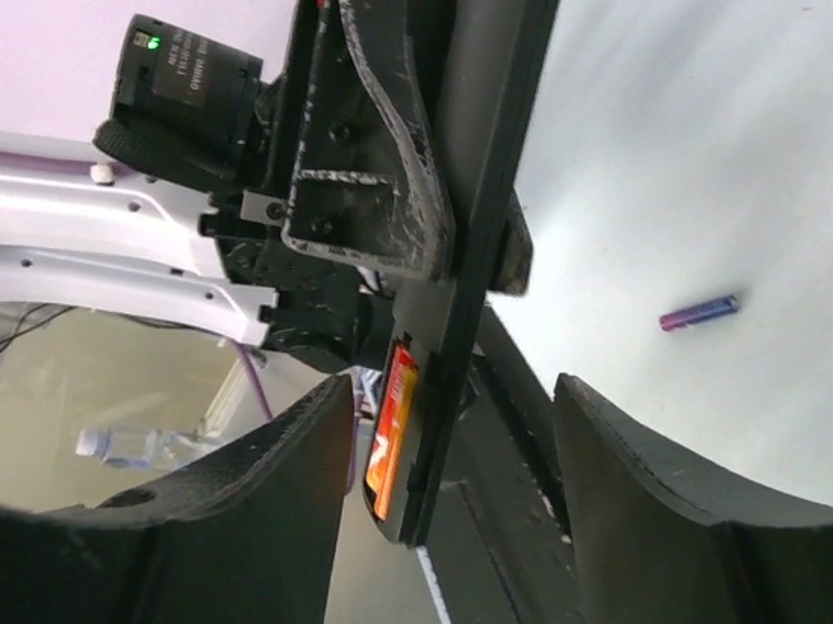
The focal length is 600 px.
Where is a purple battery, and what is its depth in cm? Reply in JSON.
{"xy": [701, 314], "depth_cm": 32.8}
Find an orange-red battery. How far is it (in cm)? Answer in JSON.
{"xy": [394, 426], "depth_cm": 15.6}
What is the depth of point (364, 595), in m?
0.51
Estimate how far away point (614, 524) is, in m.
0.09
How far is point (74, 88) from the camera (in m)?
0.58
